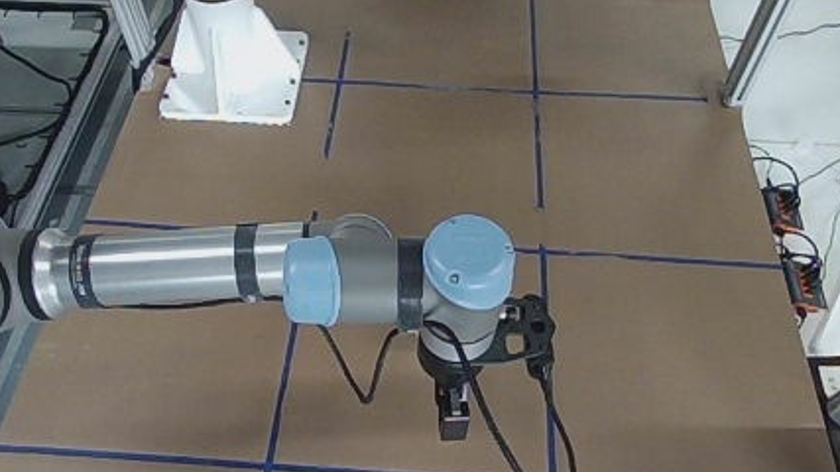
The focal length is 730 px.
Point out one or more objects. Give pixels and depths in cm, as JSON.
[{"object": "orange black connector block", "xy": [801, 260], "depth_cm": 129.4}]
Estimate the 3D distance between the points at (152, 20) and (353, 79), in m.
0.400
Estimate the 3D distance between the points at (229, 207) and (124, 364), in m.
0.332
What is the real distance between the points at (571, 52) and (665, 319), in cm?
66.0
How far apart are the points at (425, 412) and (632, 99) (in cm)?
79.3
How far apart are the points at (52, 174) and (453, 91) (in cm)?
149.6
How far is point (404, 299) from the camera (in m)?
0.610
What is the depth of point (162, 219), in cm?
127.4
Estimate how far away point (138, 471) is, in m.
1.018
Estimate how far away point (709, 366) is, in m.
1.114
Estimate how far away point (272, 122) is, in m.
1.406
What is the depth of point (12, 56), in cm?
255.6
